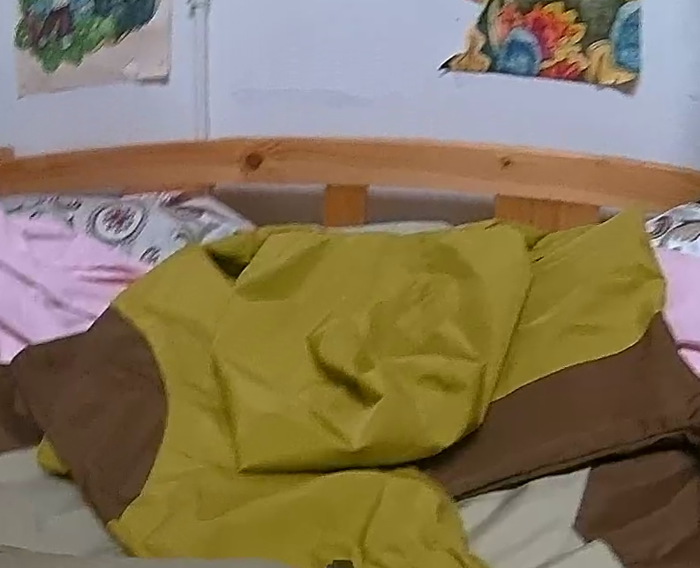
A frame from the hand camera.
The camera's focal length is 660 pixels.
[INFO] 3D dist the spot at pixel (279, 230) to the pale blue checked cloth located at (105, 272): no pale blue checked cloth in view
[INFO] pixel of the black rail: not found
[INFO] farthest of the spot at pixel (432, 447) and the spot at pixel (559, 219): the spot at pixel (559, 219)
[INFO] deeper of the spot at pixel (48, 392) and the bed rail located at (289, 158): the bed rail located at (289, 158)
